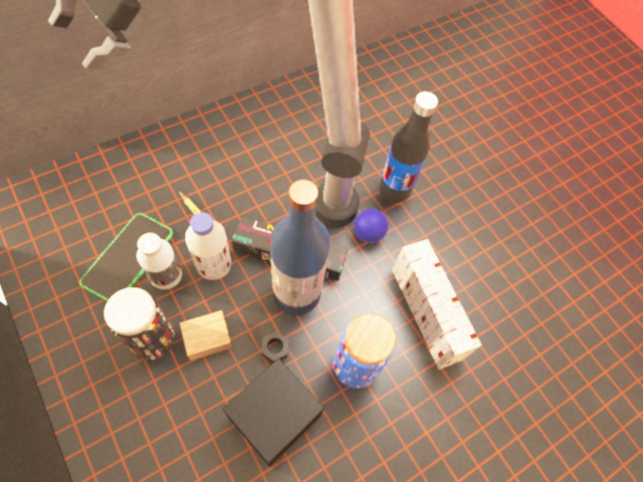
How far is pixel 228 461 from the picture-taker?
2.305ft

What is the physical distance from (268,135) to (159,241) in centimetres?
33.4

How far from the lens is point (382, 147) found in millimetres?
962

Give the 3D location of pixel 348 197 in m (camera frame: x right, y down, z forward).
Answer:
(0.043, -0.071, 0.827)

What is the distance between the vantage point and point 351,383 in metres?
0.73

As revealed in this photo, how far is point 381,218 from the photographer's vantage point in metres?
0.83

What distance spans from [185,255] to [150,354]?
0.17m

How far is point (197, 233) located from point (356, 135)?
0.836 ft

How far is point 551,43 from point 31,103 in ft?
3.52

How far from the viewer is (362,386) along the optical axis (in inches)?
29.12

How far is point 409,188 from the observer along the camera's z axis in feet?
2.86

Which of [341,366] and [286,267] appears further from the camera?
[341,366]

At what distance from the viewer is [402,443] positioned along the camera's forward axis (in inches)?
28.58

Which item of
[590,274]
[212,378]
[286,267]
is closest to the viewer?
[286,267]

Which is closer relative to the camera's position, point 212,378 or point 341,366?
point 341,366

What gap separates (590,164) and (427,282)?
484 millimetres

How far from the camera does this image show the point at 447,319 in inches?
28.47

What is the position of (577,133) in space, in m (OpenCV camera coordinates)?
(0.516, -0.218, 1.012)

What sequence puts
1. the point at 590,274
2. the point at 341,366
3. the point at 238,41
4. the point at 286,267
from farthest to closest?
the point at 238,41, the point at 590,274, the point at 341,366, the point at 286,267

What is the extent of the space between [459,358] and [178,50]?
0.79 m

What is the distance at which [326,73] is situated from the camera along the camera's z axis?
0.59 m

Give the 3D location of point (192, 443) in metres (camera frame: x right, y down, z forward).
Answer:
(-0.177, 0.278, 0.710)
